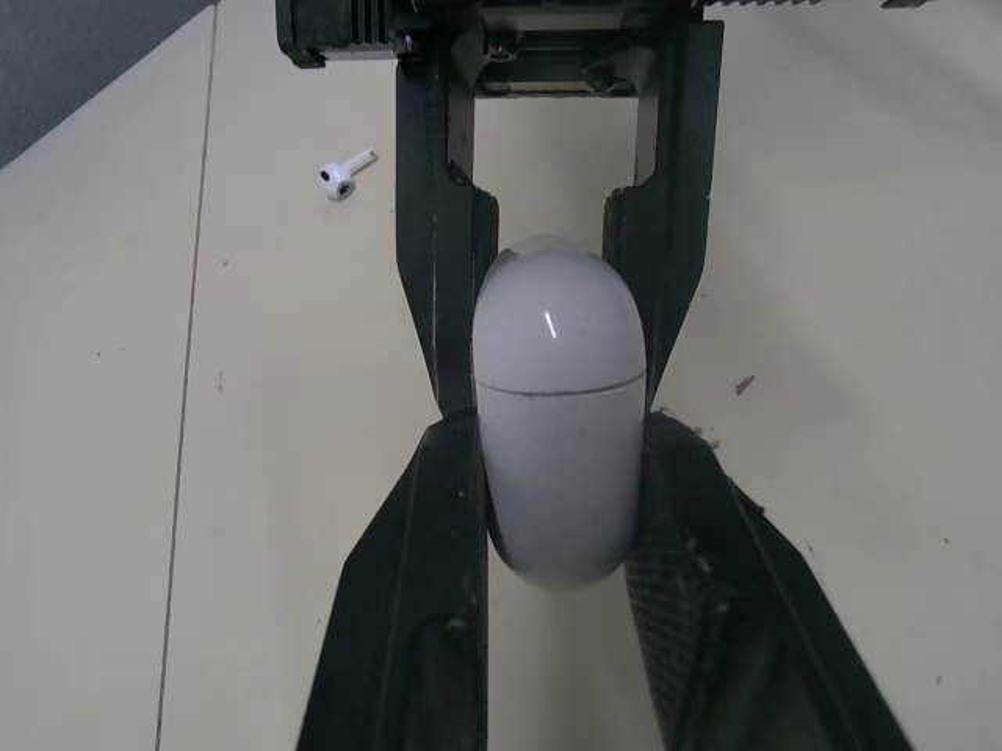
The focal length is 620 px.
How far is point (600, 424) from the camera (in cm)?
7.2
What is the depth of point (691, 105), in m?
0.098
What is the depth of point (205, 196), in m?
0.361
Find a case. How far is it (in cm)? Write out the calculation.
Position in the image: (559, 501)
Opposite edges: (478, 413), (645, 413)
Apparent size = 645 - 478 = 167 px
Actual size: about 2.1 cm
Depth = focal length * actual size / apparent size = 620 * 2.1 / 167 = 7.8 cm
